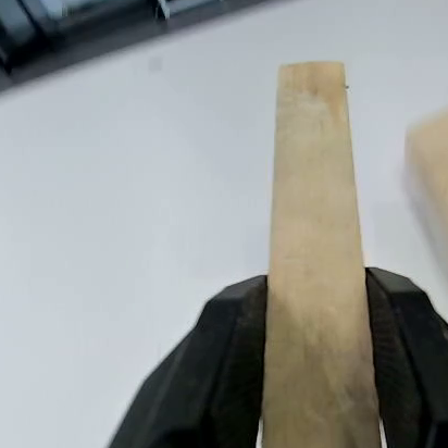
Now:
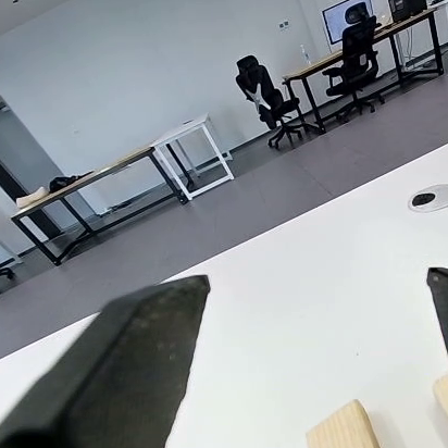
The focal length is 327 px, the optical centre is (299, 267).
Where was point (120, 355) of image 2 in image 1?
on the gripper
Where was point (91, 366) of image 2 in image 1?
on the gripper
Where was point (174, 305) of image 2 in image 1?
on the gripper
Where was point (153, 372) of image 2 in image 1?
on the gripper
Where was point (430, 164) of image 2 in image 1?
out of view
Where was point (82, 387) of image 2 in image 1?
on the gripper
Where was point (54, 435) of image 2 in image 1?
on the gripper
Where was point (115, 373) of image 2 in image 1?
on the gripper
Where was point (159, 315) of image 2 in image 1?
on the gripper
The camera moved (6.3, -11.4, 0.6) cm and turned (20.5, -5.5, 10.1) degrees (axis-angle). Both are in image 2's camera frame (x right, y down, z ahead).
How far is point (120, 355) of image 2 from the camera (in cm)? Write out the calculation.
In image 1: it moves with the camera, so can't triangulate
Estimated depth: about 5.8 cm
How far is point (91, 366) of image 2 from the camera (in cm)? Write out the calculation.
In image 1: it moves with the camera, so can't triangulate
Estimated depth: about 5.3 cm
